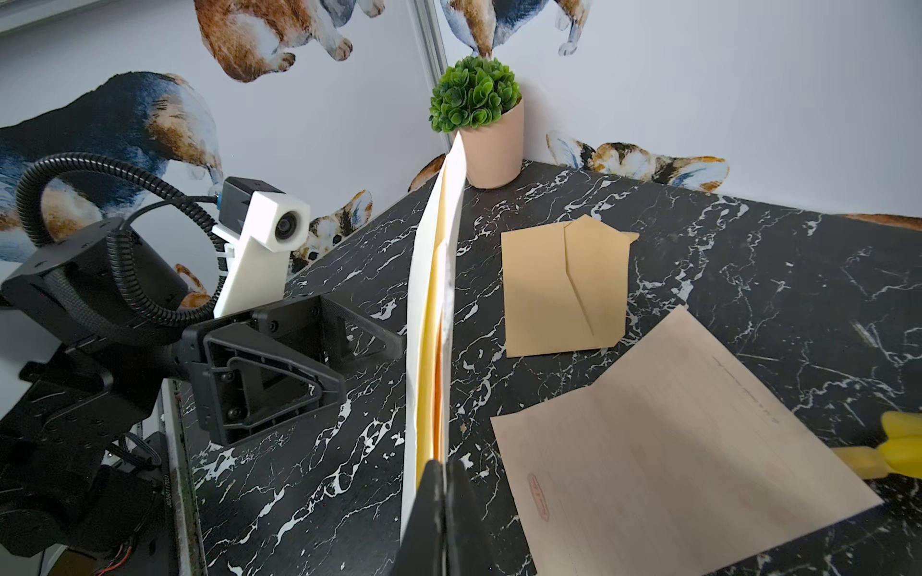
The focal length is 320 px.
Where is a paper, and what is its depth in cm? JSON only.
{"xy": [667, 473], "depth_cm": 25.2}
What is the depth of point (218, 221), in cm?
20.9
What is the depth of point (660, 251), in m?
0.399
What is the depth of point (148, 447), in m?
0.401
